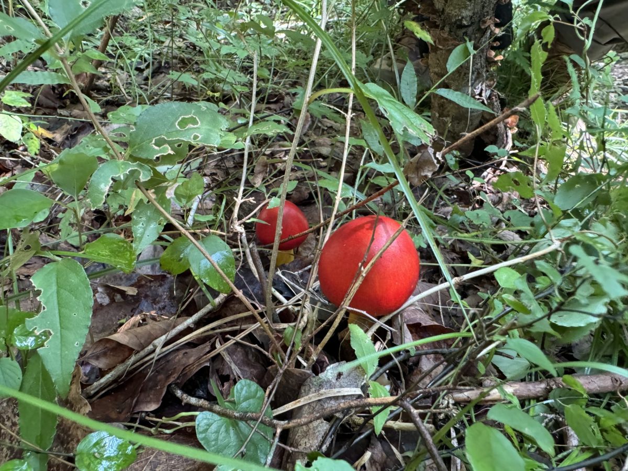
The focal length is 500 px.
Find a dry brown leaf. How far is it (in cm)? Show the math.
Pixel: (126, 343)
Edges: (81, 360), (186, 317)
Size in pixels = √((186 - 81)² + (360 - 317)²) = 113 px
True size ≈ 7.8 cm
Depth = focal length · true size / size in pixels = 500 · 7.8 / 113 = 34.5 cm
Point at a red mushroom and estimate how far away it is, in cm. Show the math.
Pixel: (382, 272)
Edges: (322, 251), (417, 280)
Size in pixels = √((417 - 322)² + (280 - 251)²) = 99 px
True size ≈ 6.5 cm
Depth = focal length · true size / size in pixels = 500 · 6.5 / 99 = 32.8 cm
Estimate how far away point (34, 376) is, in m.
0.255
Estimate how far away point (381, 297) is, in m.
0.323
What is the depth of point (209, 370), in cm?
33.8
